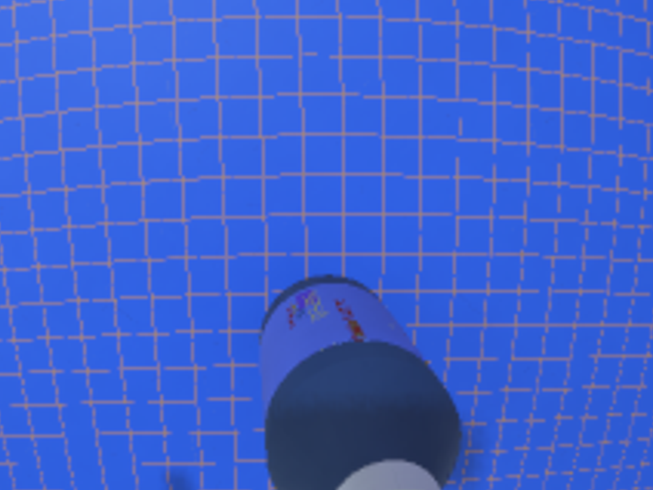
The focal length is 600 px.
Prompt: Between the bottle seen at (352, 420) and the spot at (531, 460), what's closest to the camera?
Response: bottle seen at (352, 420)

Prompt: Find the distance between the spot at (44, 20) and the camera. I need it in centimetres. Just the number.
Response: 22.8

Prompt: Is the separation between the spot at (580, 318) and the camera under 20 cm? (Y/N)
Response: N

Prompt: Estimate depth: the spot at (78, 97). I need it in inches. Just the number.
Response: 9.3

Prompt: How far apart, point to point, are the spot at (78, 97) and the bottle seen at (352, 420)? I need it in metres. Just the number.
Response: 0.177

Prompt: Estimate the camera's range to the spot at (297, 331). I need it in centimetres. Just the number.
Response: 20.6

